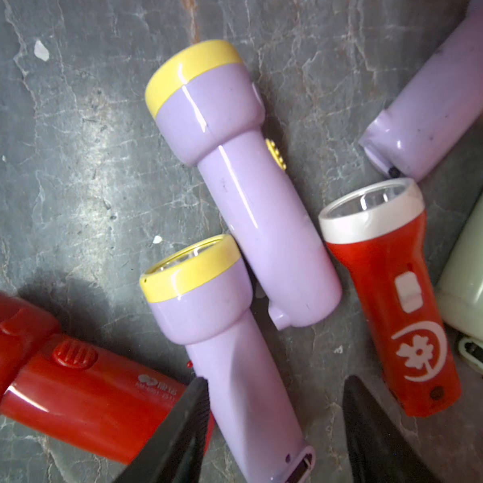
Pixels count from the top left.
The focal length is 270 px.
left or right of the jaws: the small red flashlight at (x=390, y=292)
Answer in a sentence.

That's right.

How far is the small red flashlight at (x=390, y=292) in front of your fingers, counting only the gripper's forward direction? [meters] Tell me briefly.

Roughly 0.041 m ahead of the tips.

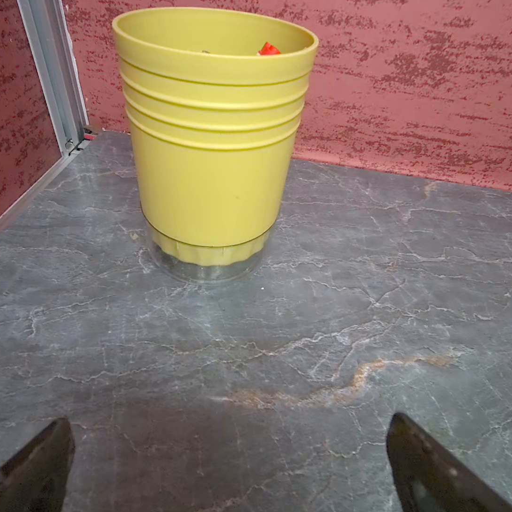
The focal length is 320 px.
How far is the cup at (x=212, y=135) in front of your fingers, counting only the gripper's forward direction? [meters] Tell me briefly.

Roughly 0.109 m ahead of the tips.

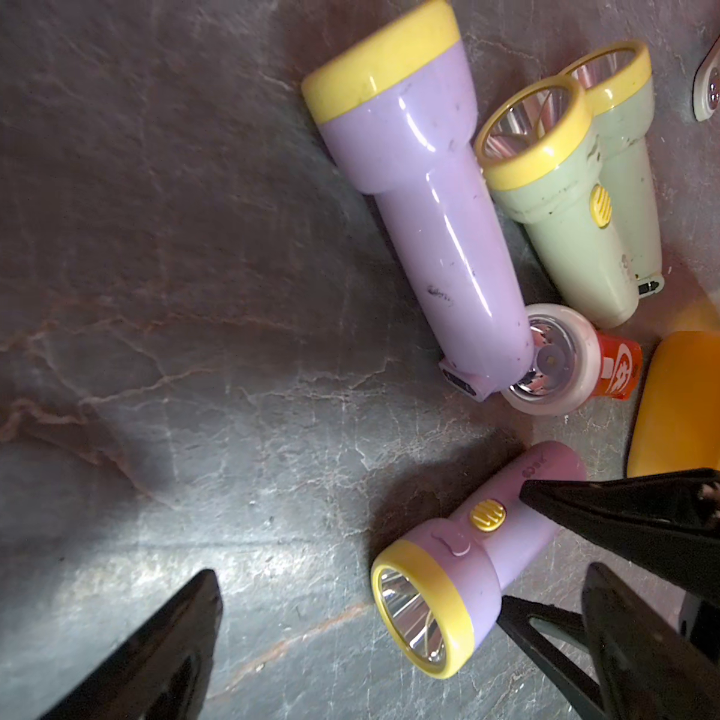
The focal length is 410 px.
How far is the red torch at (x=565, y=362) in front of your fingers, counting only the gripper's forward direction? [meters] Tell me briefly.

Roughly 0.090 m ahead of the tips.

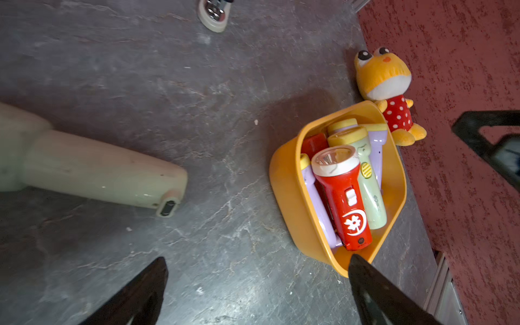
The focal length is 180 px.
How far is the box at (x=284, y=180) in front of your fingers, counting only the gripper's forward direction? [meters] Tell me briefly.

Roughly 0.107 m ahead of the tips.

